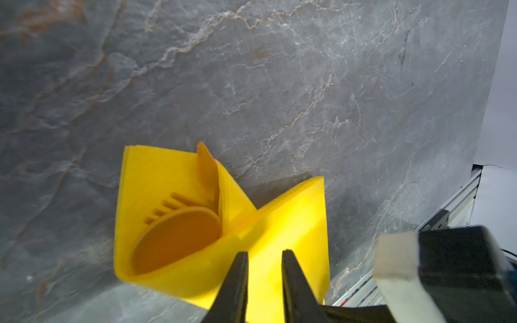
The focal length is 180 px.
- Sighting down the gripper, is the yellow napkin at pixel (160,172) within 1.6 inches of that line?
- No.
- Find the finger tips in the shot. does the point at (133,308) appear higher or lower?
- In the shot, the point at (133,308) appears lower than the finger tips.
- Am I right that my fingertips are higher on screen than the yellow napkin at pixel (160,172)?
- No.
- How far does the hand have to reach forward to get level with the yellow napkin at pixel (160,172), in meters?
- The yellow napkin at pixel (160,172) is 0.019 meters ahead.
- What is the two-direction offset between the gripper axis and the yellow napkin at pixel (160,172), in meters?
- To line the gripper up with the yellow napkin at pixel (160,172) in its own frame, it should move 0.051 meters left and 0.040 meters up.
